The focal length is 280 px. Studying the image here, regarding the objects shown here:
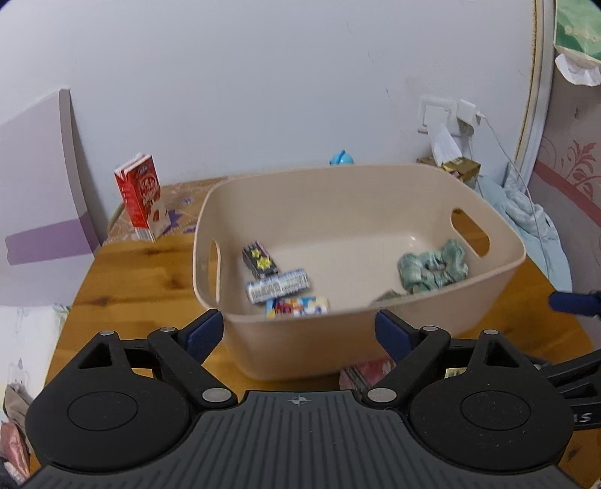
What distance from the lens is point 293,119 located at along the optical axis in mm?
538

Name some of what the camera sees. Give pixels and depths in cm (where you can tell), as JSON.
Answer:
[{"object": "beige plastic bin", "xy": [338, 233], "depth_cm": 38.3}, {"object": "wooden table", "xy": [124, 271], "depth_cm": 36.1}, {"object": "green scrunchie", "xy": [432, 269], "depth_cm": 31.4}, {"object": "colourful flat pack", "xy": [297, 307]}, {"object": "silver-blue roll", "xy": [279, 286], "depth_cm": 28.7}, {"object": "red carton", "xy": [141, 198], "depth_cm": 36.5}]

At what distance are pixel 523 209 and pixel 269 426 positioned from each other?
77.4cm

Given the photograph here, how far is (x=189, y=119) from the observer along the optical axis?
1.647 ft

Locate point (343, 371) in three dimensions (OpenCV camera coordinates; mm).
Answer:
(37, 107, 224)

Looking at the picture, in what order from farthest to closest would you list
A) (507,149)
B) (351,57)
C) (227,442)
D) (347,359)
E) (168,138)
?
(507,149), (168,138), (351,57), (347,359), (227,442)

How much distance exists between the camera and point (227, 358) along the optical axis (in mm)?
262

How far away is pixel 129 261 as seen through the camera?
0.376 metres

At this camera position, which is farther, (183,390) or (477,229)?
(477,229)

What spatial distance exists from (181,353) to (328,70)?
56.5cm

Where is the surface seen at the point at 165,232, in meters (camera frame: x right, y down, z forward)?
(-0.231, -0.024, 0.434)

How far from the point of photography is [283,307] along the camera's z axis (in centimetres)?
28.1

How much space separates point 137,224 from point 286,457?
1.457 ft

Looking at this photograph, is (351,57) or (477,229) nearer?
(477,229)

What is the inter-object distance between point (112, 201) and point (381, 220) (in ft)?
2.034

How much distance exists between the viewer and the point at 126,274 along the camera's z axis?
14.00 inches

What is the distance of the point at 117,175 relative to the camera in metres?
0.338

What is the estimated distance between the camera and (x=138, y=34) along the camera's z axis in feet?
1.176
